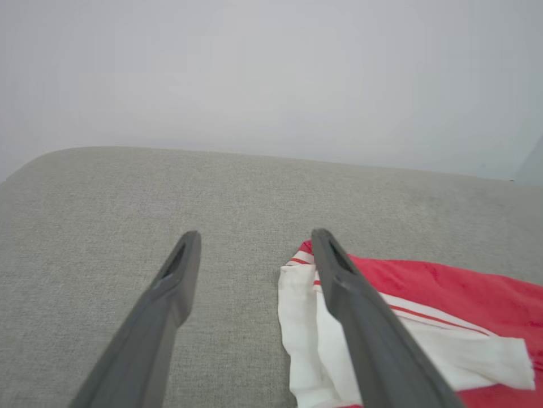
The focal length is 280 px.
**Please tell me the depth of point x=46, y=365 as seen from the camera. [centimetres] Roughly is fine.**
Approximately 18 centimetres

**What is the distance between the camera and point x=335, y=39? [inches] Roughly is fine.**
Approximately 19 inches

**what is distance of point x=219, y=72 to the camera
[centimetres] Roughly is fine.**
Approximately 51 centimetres

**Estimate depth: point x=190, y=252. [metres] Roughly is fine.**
Approximately 0.09 metres

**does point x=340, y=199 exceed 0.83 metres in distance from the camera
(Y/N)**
N

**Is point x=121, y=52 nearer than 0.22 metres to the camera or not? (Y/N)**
N

